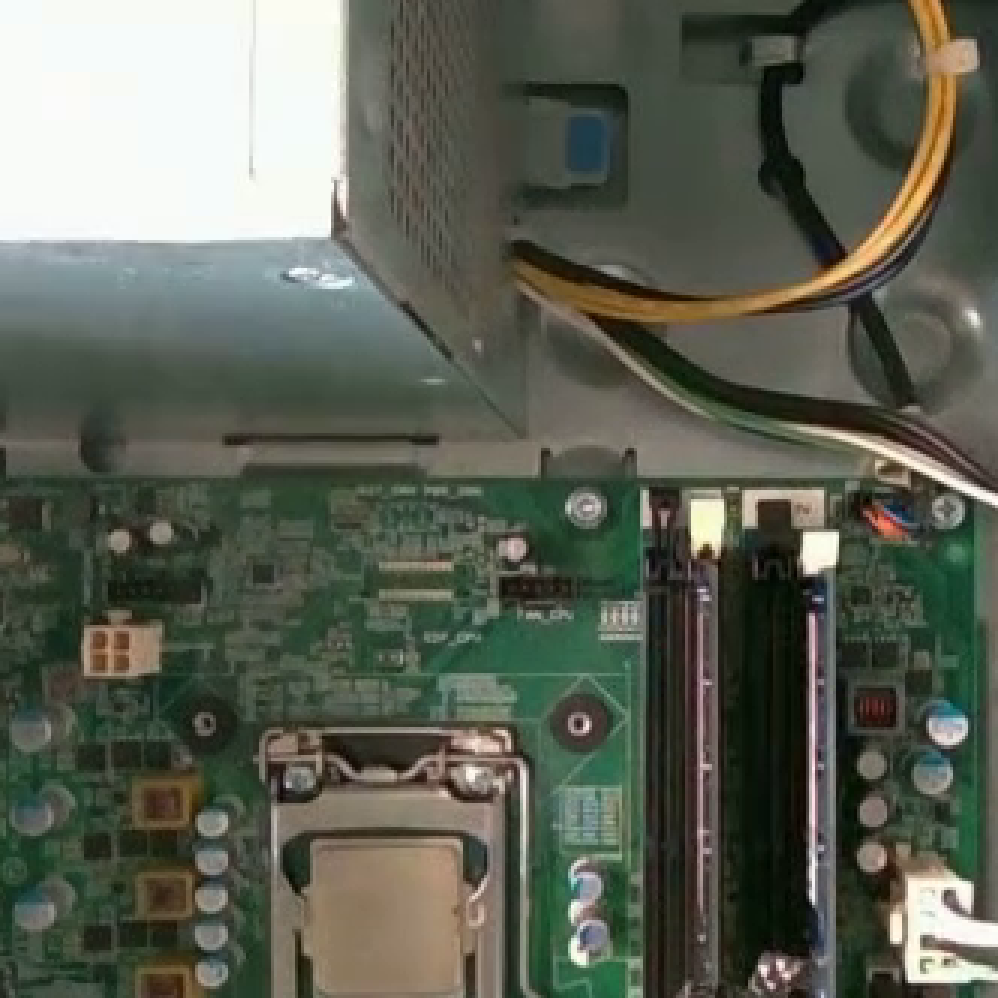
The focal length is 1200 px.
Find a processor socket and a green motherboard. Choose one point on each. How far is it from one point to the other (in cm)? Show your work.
Processor socket: pixel (386, 900), depth ≈ 23.3 cm
Green motherboard: pixel (97, 734), depth ≈ 23.9 cm
Offset across the image ≈ 6.7 cm
Depth offset = 23.9 - 23.3 = 0.6 cm
Total distance = √(offset across the image² + depth offset²) = √(6.7² + 0.6²) = 6.7 cm
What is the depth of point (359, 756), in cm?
23.8
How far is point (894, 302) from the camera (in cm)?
25.4
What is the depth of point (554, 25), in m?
0.251
